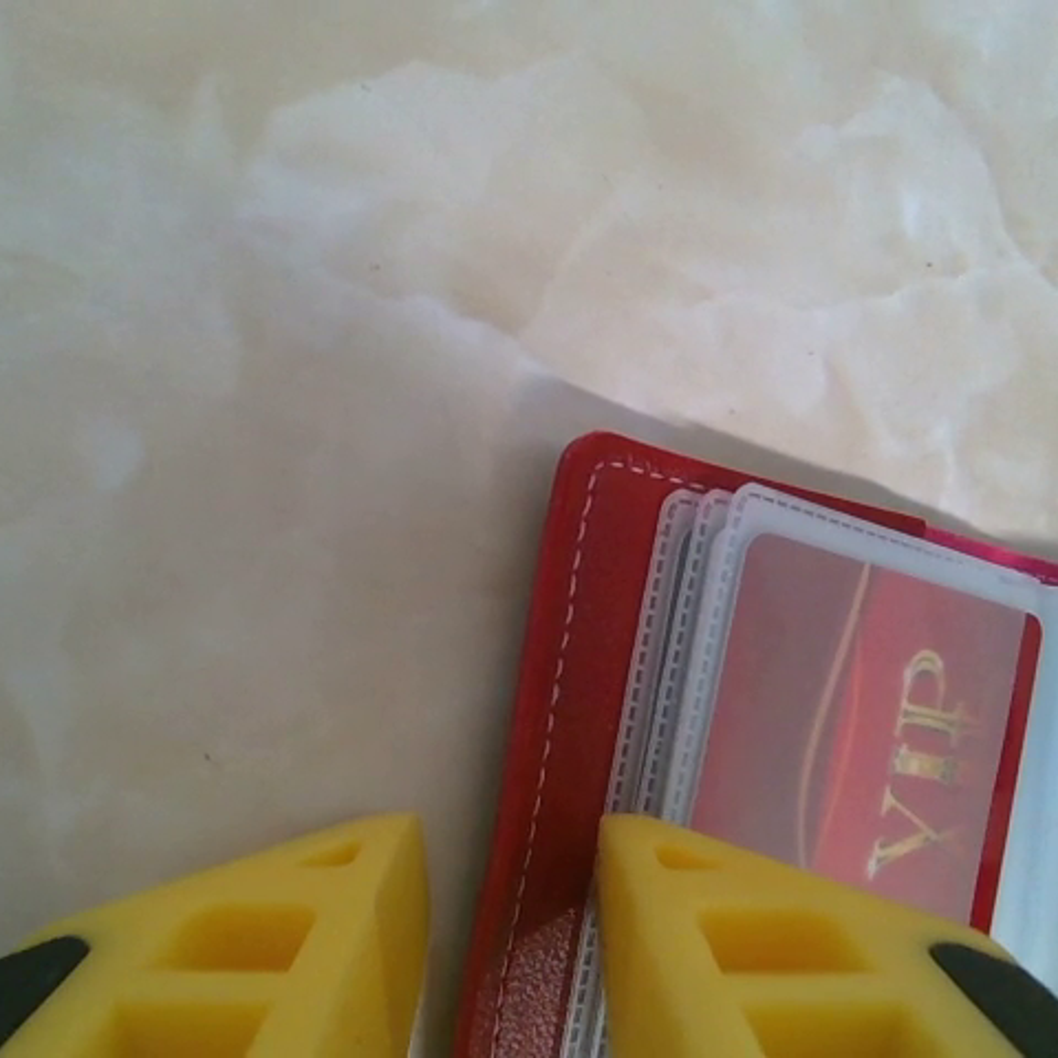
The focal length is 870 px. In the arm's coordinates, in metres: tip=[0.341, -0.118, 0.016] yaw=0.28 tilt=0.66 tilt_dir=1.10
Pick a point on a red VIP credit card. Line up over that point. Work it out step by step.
Red VIP credit card: at (871, 693)
Going straight down, the gripper lands at: (508, 852)
Offset right in the picture ≈ 0.046 m
Offset up in the picture ≈ 0.016 m
Picture right, in the arm's axes = (cos(yaw), sin(yaw)) = (cos(0.28), sin(0.28)) = (0.961, 0.276)
Picture up, in the arm's axes = (-sin(yaw), cos(yaw)) = (-0.276, 0.961)
Move = offset right * picture right + offset up * picture up = 0.046 * (0.961, 0.276) + 0.016 * (-0.276, 0.961) = (0.040, 0.028) m
New position = tip + move = (0.341, -0.118) + (0.040, 0.028) = (0.381, -0.090) m
Length of the move = sqrt(0.040^2 + 0.028^2) = 0.049 m
Lined up before moving (within 0.02 m)? 0.049 >= 0.02, so no
